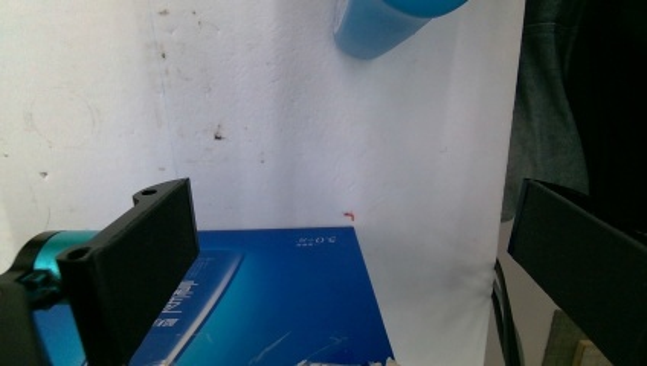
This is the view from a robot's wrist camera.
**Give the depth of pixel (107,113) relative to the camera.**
Approximately 27.6 centimetres.

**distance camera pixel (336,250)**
26.6 centimetres from the camera.

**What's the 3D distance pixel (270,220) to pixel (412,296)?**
Approximately 16.2 centimetres.

